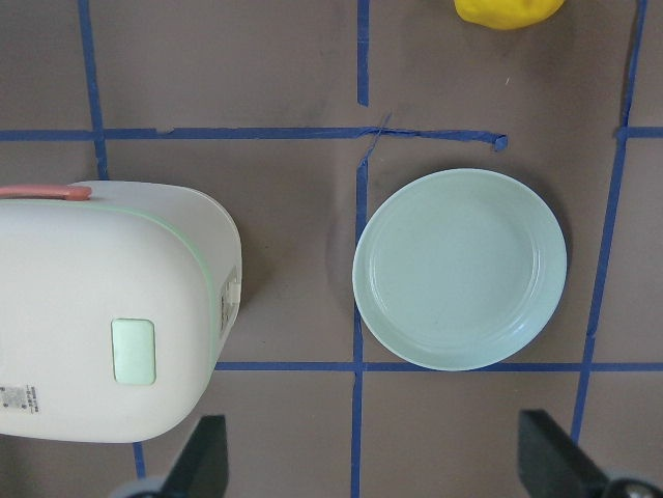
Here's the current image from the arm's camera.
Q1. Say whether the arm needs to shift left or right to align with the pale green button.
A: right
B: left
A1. B

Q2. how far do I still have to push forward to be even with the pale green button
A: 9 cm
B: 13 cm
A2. B

